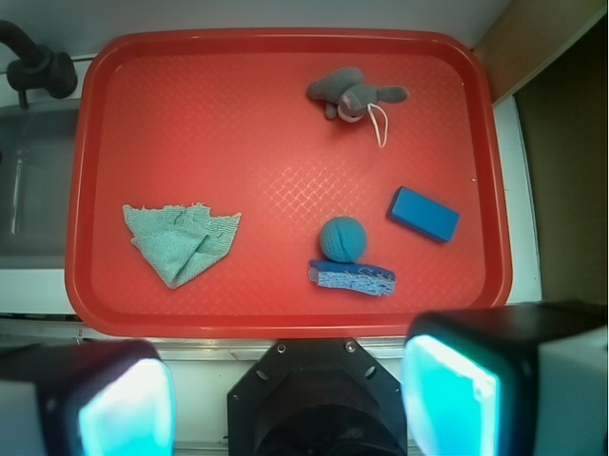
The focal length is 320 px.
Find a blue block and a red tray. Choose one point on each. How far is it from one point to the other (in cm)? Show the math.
Blue block: at (423, 213), depth ≈ 28.9 cm
Red tray: at (94, 142), depth ≈ 30.6 cm
Offset across the image ≈ 32.9 cm
Depth offset = 30.6 − 28.9 = 1.7 cm
Straight-line distance = √(offset across the image² + depth offset²) = √(32.9² + 1.7²) = 32.9 cm
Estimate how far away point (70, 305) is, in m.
0.295
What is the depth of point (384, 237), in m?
0.301
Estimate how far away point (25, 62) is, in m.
0.279
